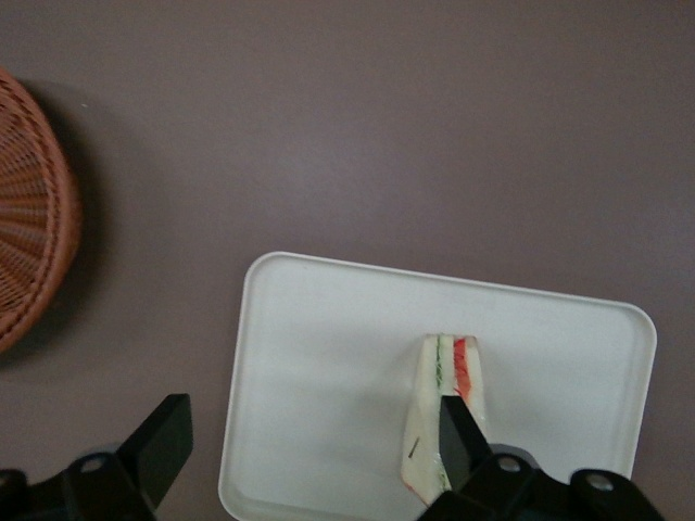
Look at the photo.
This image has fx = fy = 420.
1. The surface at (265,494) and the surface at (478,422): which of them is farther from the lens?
surface at (265,494)
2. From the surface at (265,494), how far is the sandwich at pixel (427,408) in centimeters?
18.2
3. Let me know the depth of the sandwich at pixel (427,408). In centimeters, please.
37.9
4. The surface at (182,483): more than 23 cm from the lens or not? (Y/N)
Y
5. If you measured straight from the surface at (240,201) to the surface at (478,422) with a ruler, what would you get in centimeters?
28.7
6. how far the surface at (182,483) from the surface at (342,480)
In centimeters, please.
15.9
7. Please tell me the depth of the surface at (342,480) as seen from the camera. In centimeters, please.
40.5
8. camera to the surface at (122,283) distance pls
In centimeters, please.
40.8
